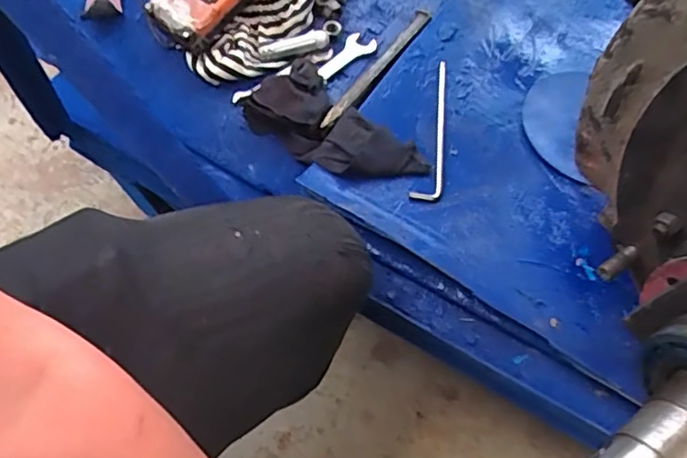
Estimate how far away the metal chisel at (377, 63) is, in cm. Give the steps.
Opposite edges: (426, 11), (326, 128)
Real size ≈ 18.7 cm
Size in the image = √((426 - 326)² + (128 - 11)²) = 154 px
Focal length ≈ 600 px
Depth = focal length × real size / size in the image = 600 × 18.7 / 154 = 72.9 cm
